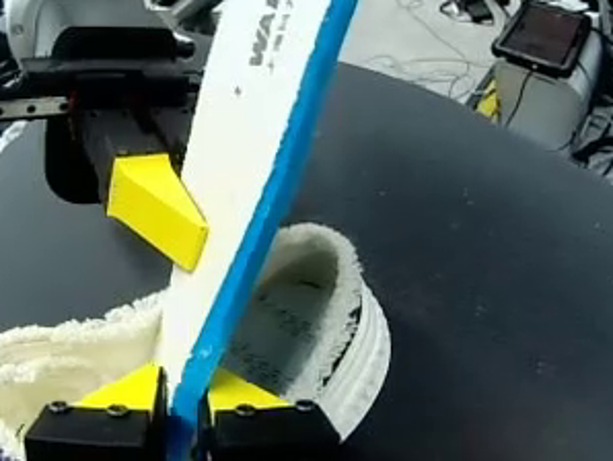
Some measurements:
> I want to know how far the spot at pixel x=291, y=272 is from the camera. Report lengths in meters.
0.173
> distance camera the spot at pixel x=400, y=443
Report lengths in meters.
0.155
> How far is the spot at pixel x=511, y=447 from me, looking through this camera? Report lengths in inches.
5.5
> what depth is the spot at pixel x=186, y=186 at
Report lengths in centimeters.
13.9
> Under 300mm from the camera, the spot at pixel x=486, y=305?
yep
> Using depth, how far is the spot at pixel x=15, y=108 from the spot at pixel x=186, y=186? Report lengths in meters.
0.094
